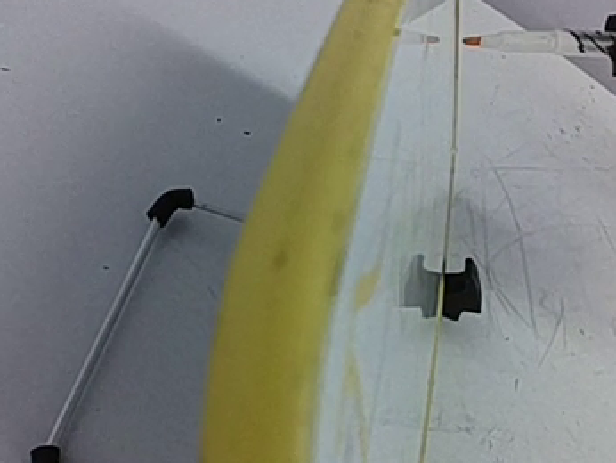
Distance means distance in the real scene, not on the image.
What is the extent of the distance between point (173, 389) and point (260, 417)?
0.21 m

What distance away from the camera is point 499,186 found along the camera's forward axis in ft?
1.35

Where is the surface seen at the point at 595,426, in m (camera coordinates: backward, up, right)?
(-0.303, -0.109, 0.162)

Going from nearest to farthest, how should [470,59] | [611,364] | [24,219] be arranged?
1. [24,219]
2. [611,364]
3. [470,59]

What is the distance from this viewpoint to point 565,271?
37.7 cm

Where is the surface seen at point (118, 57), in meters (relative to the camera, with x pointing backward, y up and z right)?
(-0.377, 0.115, -0.125)

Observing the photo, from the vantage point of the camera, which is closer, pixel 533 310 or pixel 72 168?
pixel 72 168

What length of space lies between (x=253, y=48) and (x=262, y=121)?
0.267ft

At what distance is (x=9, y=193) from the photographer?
286mm

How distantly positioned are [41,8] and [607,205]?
457 millimetres

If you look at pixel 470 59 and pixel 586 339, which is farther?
pixel 470 59

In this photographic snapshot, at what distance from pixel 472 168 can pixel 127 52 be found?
0.25m

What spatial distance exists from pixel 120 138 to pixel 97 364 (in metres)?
0.14

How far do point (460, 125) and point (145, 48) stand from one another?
0.771 feet

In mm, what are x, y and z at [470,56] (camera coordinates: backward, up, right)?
(-524, 161, 146)

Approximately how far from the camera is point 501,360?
0.31 metres

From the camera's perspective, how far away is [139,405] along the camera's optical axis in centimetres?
24.0

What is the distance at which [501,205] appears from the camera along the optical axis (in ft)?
1.30

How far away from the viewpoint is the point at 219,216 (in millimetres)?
317

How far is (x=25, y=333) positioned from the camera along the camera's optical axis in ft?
0.80

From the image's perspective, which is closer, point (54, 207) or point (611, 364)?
point (54, 207)

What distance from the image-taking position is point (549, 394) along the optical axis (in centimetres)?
30.8

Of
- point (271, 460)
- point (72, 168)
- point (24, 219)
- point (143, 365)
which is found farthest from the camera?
point (72, 168)
